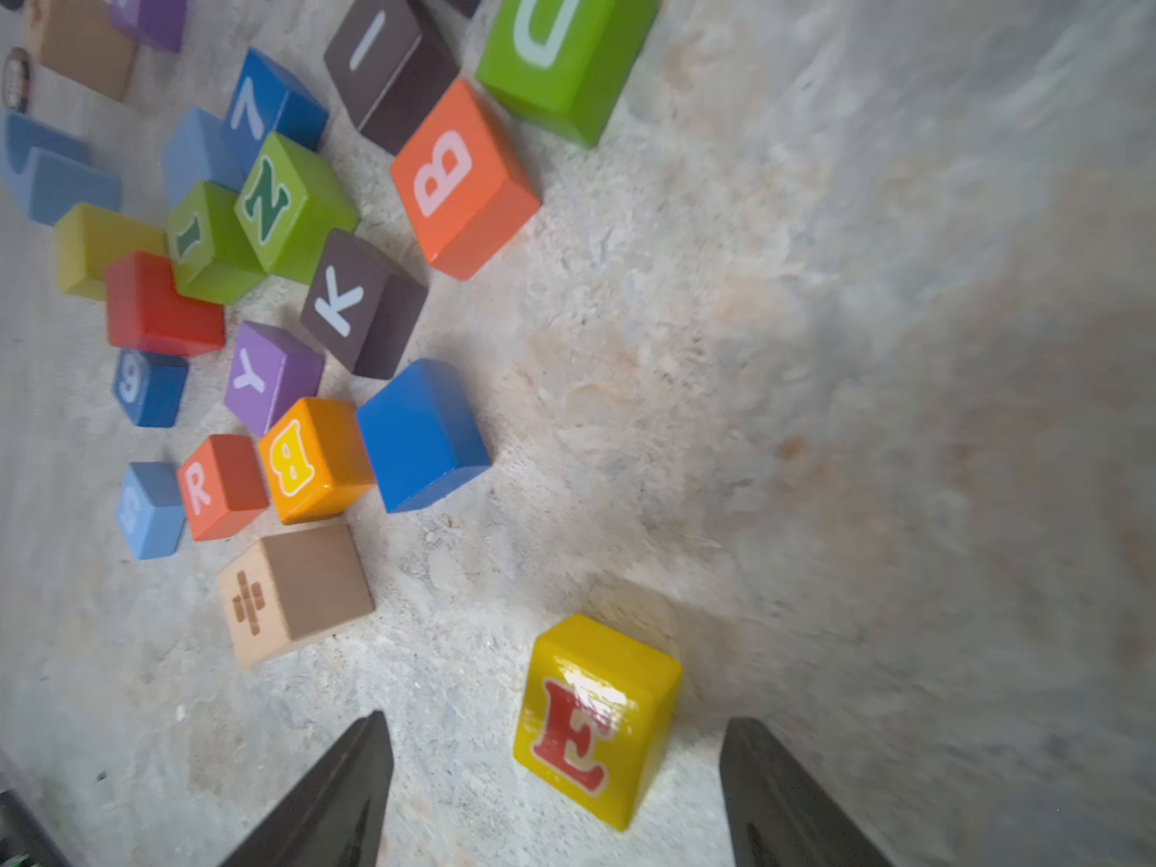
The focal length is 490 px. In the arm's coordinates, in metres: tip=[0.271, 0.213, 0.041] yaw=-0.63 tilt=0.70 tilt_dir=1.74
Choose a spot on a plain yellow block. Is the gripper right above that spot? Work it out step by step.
Plain yellow block: at (93, 233)
Spot straight below the gripper: (577, 720)
Gap right in the picture ≈ -0.225 m
Gap up in the picture ≈ 0.140 m
Picture right, in the arm's axes = (cos(yaw), sin(yaw)) = (cos(-0.63), sin(-0.63)) = (0.808, -0.589)
Picture up, in the arm's axes = (-sin(yaw), cos(yaw)) = (0.589, 0.808)
Move = gap right × picture right + gap up × picture up = -0.225 × (0.808, -0.589) + 0.140 × (0.589, 0.808) = (-0.099, 0.246) m
Goal = tip + move = (0.271, 0.213) + (-0.099, 0.246) = (0.172, 0.459) m
Length of the move = √((-0.099)² + 0.246²) = 0.265 m
Lined up (within 0.02 m)? 0.265 ≥ 0.02, so no
